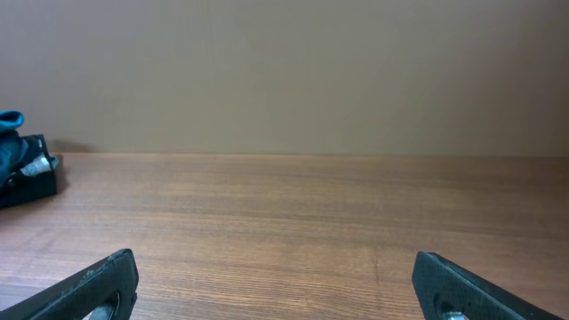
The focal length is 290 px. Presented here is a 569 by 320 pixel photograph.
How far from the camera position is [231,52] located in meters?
0.56

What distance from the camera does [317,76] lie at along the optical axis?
0.56m

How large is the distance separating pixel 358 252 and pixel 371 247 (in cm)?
2.0

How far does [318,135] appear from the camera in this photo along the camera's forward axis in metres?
0.61

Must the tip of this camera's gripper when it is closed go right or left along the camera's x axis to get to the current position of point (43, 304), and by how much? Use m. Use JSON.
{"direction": "left", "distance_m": 0.049}

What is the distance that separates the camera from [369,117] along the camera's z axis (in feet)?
1.91

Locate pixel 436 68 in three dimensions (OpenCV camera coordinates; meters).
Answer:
(0.285, -0.166, 0.526)

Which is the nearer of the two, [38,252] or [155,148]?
[38,252]

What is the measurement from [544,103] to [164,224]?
0.70 meters

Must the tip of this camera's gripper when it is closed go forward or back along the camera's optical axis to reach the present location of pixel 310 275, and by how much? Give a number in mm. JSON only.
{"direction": "forward", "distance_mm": 236}

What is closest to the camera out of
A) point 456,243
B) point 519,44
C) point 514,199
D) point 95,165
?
point 456,243

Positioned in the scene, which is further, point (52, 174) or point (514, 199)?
point (52, 174)

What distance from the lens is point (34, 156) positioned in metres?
0.54

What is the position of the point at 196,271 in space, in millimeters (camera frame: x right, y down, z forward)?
(-101, 134, 343)

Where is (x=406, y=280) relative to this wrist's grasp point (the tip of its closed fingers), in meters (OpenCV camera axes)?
(0.139, 0.099, 0.222)

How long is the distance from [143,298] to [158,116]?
1.408 ft

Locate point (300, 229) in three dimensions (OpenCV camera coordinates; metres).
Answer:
(0.027, 0.099, 0.404)

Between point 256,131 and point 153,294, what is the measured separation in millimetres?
386

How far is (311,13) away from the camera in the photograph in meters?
0.51

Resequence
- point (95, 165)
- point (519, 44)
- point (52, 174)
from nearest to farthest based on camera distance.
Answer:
point (519, 44) → point (52, 174) → point (95, 165)

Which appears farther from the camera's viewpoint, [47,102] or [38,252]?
[47,102]

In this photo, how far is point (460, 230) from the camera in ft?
1.27

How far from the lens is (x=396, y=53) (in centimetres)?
52.3

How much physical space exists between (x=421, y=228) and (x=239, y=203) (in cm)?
27.4

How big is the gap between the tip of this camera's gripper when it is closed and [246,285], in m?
0.25

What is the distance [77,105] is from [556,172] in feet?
3.22

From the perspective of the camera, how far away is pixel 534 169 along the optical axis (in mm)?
530
